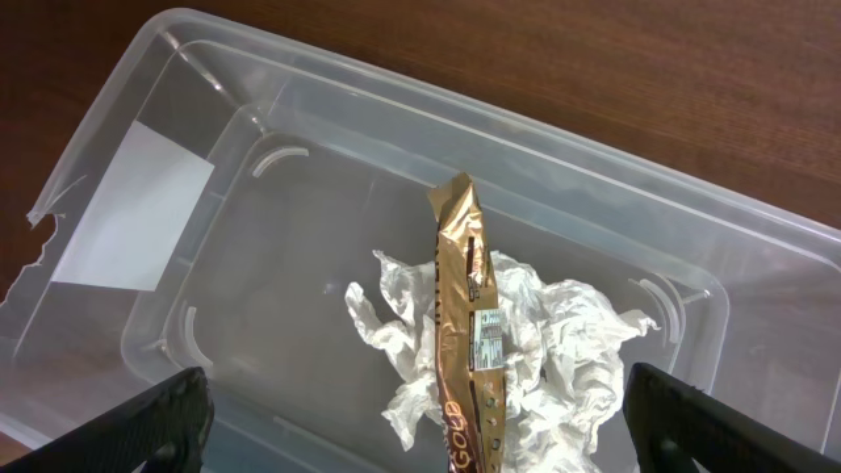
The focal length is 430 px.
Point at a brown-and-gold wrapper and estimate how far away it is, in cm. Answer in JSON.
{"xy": [468, 342], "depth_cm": 20.9}
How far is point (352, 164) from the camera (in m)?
0.276
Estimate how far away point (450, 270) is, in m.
0.211
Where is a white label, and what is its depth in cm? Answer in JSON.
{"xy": [489, 359], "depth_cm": 21.4}
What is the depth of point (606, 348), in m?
0.228
